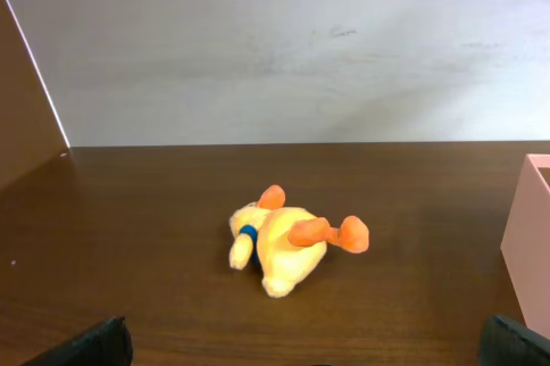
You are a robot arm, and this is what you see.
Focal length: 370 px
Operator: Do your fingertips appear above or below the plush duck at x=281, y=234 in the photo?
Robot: Below
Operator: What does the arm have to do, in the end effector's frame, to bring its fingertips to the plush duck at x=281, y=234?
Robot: 2.2 cm to the left, 9.1 cm down and 20.4 cm forward
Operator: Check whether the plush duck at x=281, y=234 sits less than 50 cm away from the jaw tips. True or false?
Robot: True
